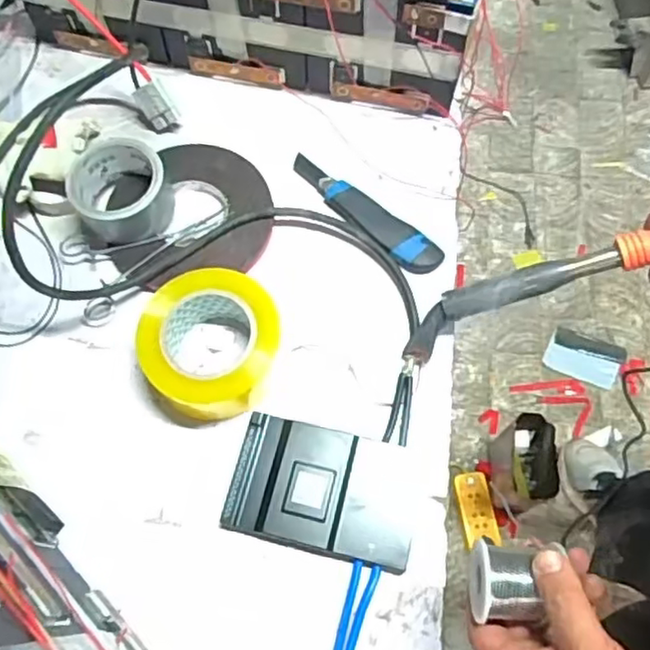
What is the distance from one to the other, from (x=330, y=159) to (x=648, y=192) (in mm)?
1117

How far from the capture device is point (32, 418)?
60.5 centimetres

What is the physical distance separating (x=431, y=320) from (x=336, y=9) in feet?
1.024

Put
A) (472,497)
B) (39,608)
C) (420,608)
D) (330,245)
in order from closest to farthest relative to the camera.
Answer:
(39,608)
(420,608)
(330,245)
(472,497)

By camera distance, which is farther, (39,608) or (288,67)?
(288,67)

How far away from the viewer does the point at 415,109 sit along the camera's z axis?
2.358ft

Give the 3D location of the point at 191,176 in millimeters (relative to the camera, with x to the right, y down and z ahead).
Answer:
(-141, -156, 680)

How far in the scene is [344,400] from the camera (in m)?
0.601

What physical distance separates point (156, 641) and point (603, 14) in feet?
6.113

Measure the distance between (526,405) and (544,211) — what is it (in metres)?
0.487

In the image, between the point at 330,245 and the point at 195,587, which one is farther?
the point at 330,245

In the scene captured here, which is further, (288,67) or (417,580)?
(288,67)

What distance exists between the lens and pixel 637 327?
1394mm

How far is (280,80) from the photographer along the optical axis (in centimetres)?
73.1

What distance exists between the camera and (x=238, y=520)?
0.556 m

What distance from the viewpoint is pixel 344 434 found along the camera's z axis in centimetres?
57.3

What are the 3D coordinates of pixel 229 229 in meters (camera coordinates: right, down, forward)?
(-0.097, -0.097, 0.660)

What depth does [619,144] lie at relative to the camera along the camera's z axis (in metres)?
1.572

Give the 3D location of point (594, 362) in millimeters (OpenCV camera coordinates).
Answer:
(567, 79, 1361)

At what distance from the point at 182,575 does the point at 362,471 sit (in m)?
0.175

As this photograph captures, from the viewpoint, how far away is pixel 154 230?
664 millimetres

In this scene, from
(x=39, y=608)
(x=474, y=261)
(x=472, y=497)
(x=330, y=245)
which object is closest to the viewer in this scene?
(x=39, y=608)

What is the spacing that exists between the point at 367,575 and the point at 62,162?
0.508m
